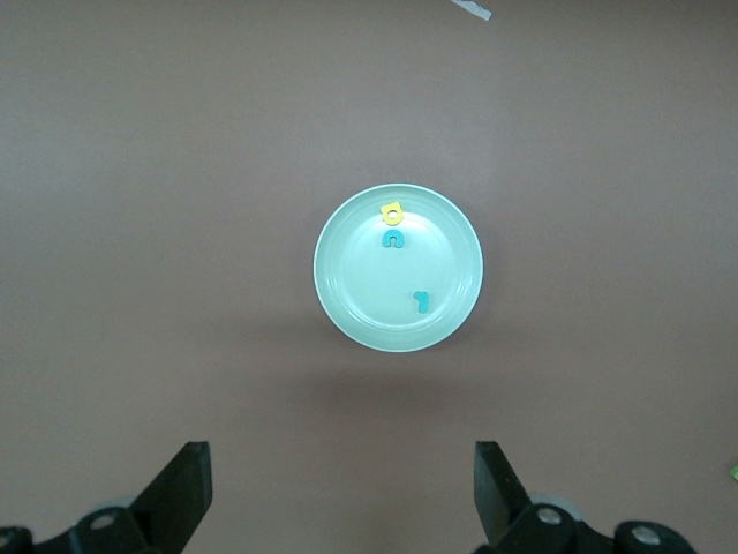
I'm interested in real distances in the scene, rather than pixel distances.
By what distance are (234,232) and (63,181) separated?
0.745ft

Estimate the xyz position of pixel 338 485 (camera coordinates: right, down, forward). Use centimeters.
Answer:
(-4.5, 26.5, 58.1)

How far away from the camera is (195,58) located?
0.533 m

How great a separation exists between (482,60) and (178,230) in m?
0.420

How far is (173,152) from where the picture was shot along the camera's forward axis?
54.7 centimetres

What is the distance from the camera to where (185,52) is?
1.750ft

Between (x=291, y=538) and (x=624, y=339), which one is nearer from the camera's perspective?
(x=624, y=339)

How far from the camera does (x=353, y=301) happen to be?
546 mm

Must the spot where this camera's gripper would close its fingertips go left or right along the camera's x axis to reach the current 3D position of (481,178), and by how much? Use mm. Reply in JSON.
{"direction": "right", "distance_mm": 140}

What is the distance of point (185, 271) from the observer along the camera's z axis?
0.562 metres

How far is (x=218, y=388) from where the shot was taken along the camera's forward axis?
576 millimetres

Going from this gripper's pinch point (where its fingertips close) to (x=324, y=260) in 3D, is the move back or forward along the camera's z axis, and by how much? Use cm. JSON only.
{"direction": "forward", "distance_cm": 36.7}

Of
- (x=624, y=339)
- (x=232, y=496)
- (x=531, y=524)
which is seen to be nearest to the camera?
(x=531, y=524)

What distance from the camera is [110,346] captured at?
1.895 ft

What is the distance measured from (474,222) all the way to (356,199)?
0.144 metres

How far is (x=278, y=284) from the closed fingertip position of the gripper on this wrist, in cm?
41.2

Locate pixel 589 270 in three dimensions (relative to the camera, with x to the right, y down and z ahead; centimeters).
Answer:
(26.2, -1.4, 53.6)

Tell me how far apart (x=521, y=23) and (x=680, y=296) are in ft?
1.225

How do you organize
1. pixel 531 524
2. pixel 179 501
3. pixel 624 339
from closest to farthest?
pixel 531 524 < pixel 179 501 < pixel 624 339

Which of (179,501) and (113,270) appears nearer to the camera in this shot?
(179,501)

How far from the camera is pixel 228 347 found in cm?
56.9

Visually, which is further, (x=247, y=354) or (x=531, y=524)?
(x=247, y=354)

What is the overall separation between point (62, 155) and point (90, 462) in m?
0.403

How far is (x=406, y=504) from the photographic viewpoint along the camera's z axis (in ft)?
1.899

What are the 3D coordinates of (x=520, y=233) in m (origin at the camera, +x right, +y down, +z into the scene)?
(0.178, -0.058, 0.536)

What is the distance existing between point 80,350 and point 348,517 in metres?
0.415

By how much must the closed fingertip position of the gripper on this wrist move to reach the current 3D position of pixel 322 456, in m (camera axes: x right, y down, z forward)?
(-0.055, 0.164, 0.414)
